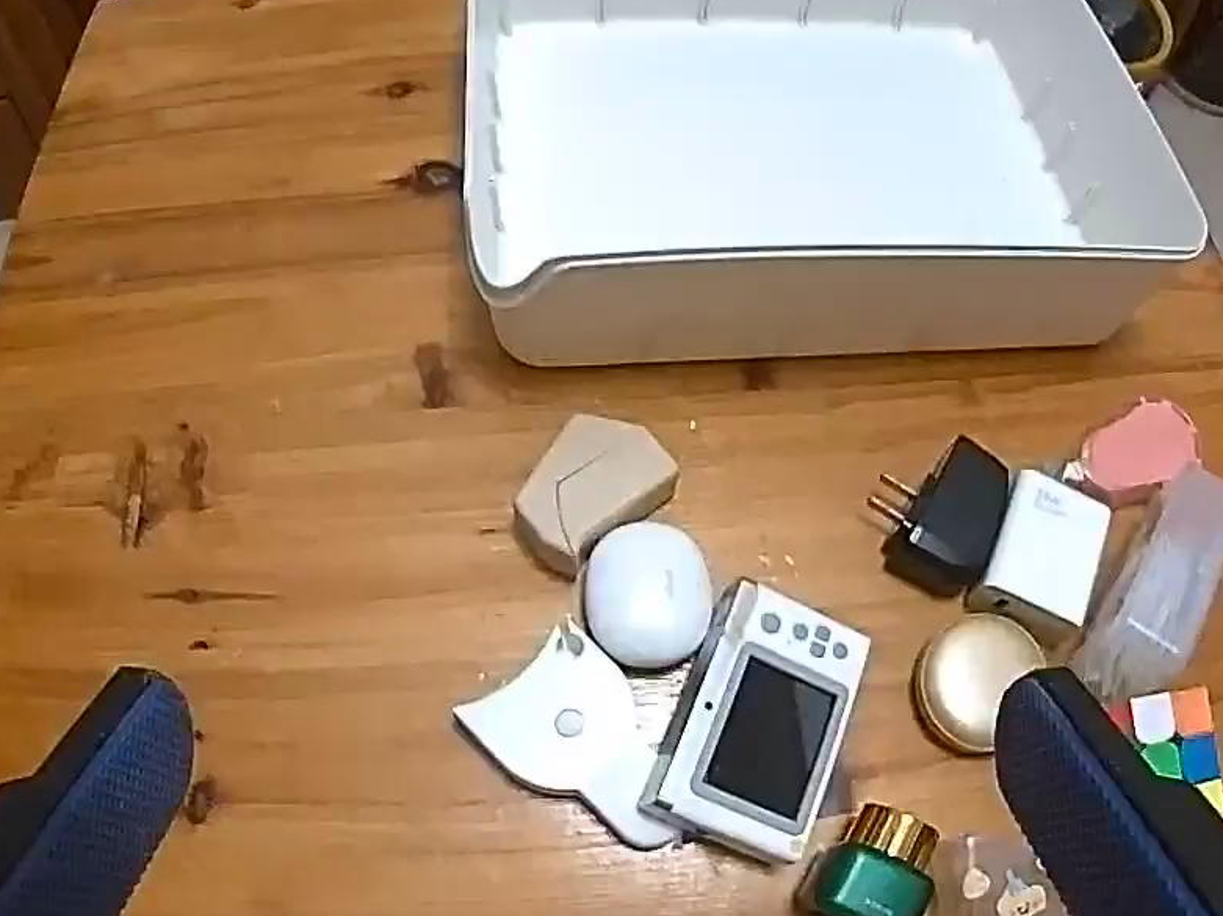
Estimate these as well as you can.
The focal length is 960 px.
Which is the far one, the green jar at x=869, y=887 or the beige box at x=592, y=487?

the beige box

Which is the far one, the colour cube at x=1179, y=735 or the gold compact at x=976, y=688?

the gold compact

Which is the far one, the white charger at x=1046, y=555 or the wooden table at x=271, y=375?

the wooden table

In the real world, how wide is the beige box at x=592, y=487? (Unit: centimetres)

about 3.9 cm

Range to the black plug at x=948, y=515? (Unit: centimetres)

about 34.5 cm

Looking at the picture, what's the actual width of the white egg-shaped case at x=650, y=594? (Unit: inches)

about 1.8 in

